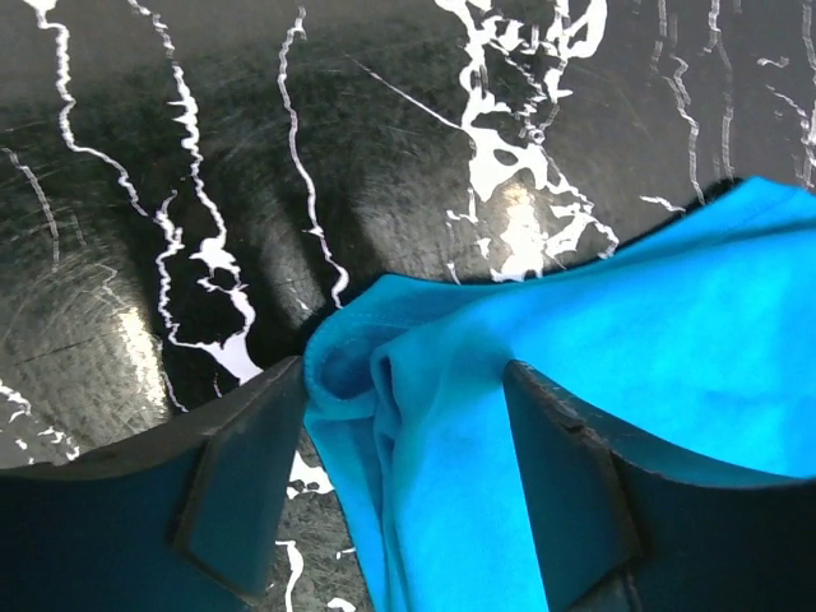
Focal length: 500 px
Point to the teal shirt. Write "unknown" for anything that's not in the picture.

(434, 422)

